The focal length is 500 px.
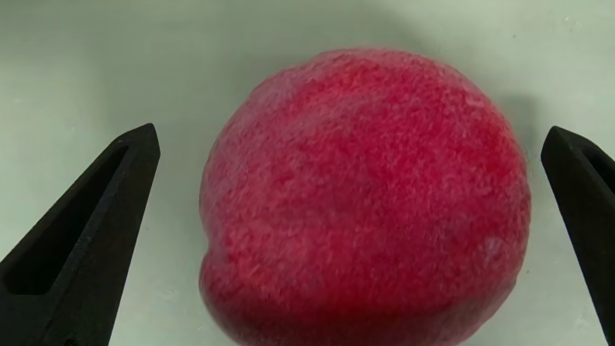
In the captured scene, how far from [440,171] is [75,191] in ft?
0.213

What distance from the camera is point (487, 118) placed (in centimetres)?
9.3

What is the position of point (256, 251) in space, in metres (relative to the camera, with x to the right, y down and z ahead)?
(-0.008, 0.013, 0.081)

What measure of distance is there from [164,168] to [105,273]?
0.075m

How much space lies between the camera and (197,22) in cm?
14.8

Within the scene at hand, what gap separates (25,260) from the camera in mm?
79

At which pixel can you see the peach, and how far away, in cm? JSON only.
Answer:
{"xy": [365, 209], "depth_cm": 7.9}

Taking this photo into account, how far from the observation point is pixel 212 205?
86mm

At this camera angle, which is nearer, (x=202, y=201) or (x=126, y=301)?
(x=202, y=201)

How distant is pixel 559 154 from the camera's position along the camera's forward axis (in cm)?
11.1

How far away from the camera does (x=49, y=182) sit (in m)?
0.169

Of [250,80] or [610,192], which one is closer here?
[610,192]

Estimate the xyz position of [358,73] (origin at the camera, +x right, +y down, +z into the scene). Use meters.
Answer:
(0.009, -0.018, 0.090)

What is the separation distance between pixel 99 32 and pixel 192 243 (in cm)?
7.2

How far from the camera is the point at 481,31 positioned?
0.135 m

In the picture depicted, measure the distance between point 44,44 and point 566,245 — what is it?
6.68 inches

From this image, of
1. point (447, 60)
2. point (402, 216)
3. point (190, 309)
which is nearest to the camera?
point (402, 216)

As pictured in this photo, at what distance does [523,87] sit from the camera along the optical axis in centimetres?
13.6
